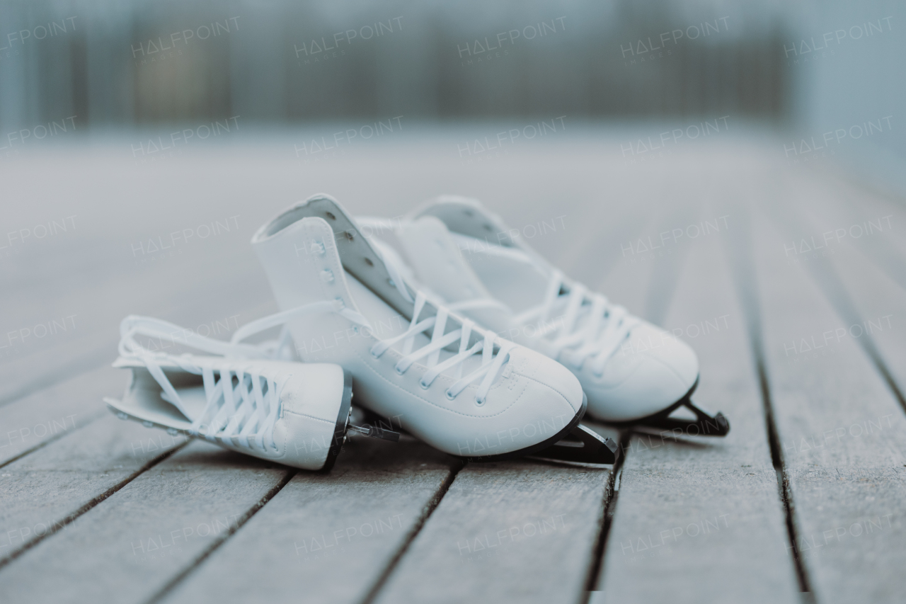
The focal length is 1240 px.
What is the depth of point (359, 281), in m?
0.904
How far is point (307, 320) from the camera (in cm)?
86.7
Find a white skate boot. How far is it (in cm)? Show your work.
Position in the image: (413, 348)
Edges: (255, 236), (611, 462)
Span in the image = √((611 − 255)² + (462 − 236)²) = 422 px
Physical span ≈ 28.8 cm
Depth = focal length × physical span / span in the image = 1240 × 28.8 / 422 = 84.6 cm
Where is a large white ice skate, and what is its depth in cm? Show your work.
Position in the image: (552, 316)
Edges: (362, 218), (725, 432)
Span in the image = √((725 − 362)² + (432 − 218)²) = 421 px
Physical span ≈ 32.3 cm
Depth = focal length × physical span / span in the image = 1240 × 32.3 / 421 = 95.1 cm
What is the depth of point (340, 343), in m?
0.858
